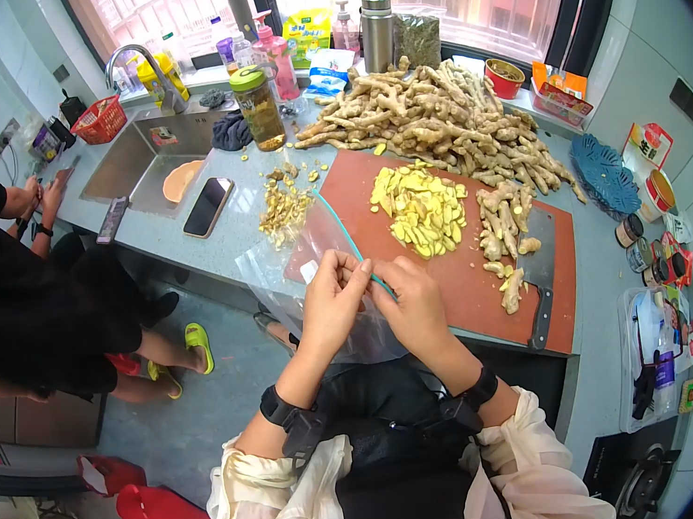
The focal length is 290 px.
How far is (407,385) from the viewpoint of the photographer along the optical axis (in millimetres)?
494

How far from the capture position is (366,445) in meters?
0.400

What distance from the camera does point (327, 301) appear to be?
1.020ft

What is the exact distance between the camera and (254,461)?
0.878 ft

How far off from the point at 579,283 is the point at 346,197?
1.630ft

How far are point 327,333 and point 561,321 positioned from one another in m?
0.408

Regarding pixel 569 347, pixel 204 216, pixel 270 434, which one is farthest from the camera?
pixel 204 216

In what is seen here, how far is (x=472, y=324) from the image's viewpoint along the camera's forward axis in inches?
16.30

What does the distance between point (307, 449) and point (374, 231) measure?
0.358 meters

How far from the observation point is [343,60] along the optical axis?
0.650 meters

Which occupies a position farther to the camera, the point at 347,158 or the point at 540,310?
the point at 347,158

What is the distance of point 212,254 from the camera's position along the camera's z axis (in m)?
0.515

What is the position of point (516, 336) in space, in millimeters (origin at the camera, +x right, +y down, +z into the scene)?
(279, 126, 397)

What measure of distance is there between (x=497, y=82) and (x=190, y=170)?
976mm

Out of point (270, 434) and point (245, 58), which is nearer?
point (270, 434)

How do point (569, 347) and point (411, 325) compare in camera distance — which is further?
point (569, 347)

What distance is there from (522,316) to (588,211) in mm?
355

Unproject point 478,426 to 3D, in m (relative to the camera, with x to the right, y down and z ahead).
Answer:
(0.175, 0.216, 0.296)

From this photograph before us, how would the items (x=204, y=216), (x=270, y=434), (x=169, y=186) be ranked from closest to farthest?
(x=270, y=434), (x=204, y=216), (x=169, y=186)

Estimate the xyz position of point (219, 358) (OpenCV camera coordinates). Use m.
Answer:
(-0.584, 0.470, 1.188)

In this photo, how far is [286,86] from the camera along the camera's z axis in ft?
2.133

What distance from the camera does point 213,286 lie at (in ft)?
4.210

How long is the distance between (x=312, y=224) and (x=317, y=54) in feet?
1.825
